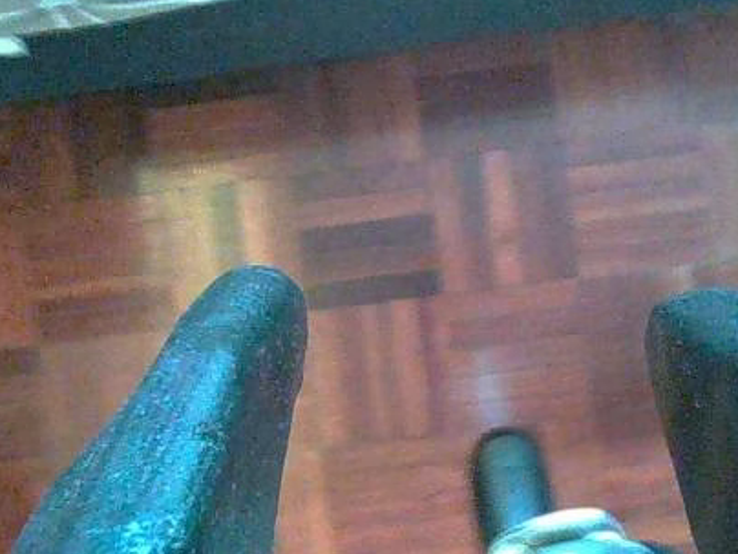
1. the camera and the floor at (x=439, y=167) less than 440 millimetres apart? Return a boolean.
false
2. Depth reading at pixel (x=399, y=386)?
691 millimetres
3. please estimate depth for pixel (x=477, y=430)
679 millimetres
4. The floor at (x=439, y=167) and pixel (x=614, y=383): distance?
260 millimetres
